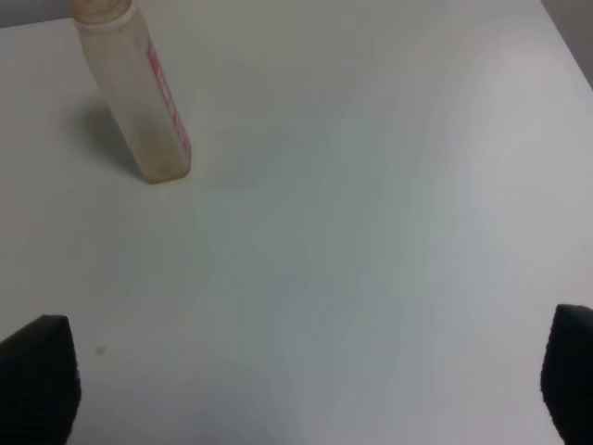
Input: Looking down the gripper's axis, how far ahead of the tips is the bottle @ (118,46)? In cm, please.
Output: 24.8
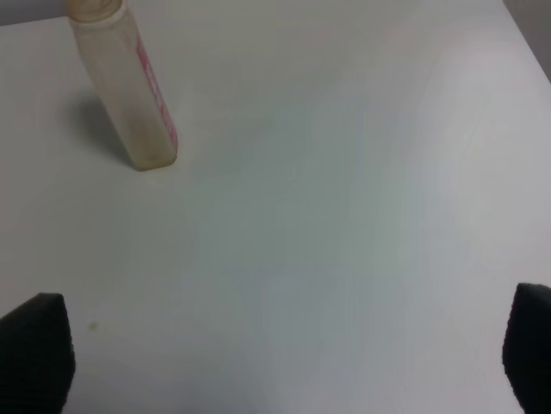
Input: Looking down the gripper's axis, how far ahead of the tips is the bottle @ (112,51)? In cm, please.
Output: 24.9
